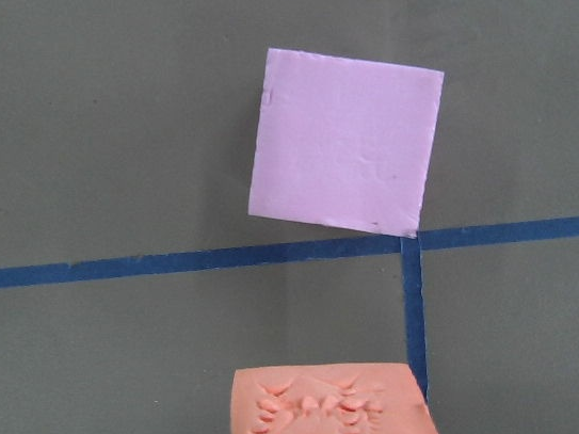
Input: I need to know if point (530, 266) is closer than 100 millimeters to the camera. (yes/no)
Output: no
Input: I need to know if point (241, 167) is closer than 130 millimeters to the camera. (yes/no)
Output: no
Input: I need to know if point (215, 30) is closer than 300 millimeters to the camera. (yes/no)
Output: yes
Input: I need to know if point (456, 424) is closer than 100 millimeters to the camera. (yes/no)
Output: no
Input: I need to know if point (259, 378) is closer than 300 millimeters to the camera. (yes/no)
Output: yes
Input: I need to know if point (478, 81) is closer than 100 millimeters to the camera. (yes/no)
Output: no
